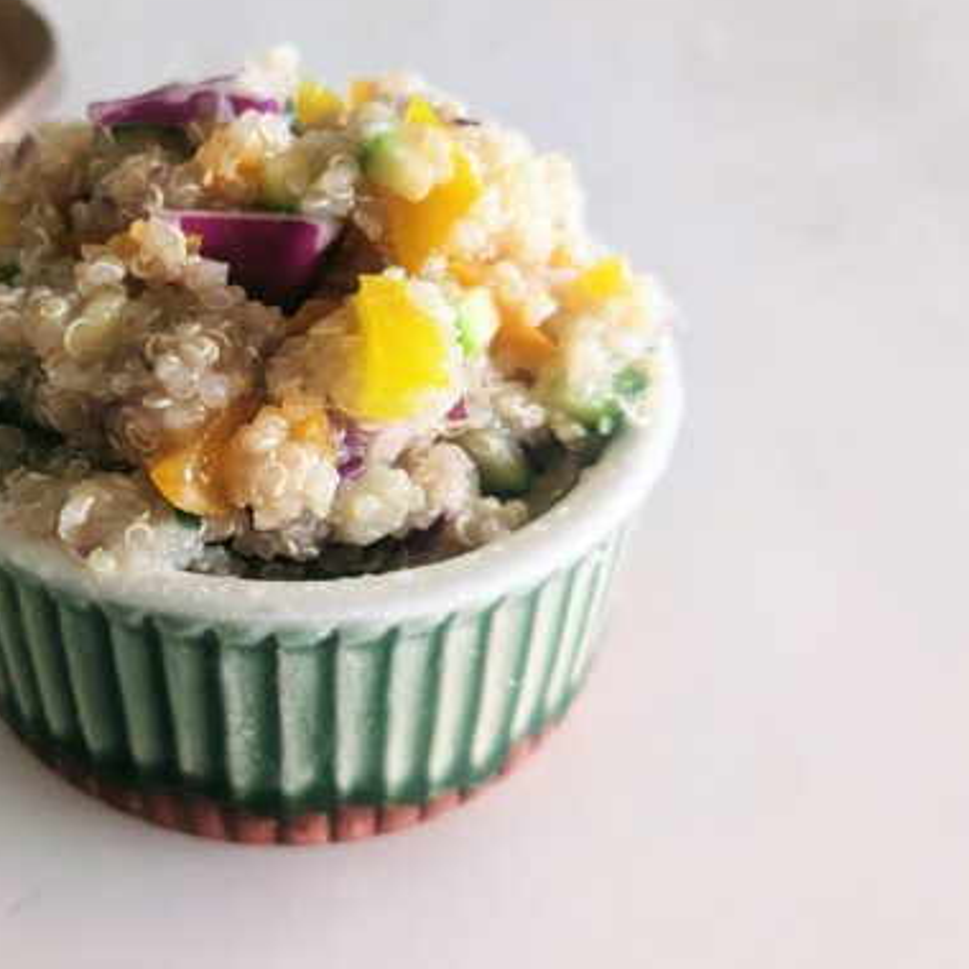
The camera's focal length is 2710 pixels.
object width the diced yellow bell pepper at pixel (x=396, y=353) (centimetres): 1
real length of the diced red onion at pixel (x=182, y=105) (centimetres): 2
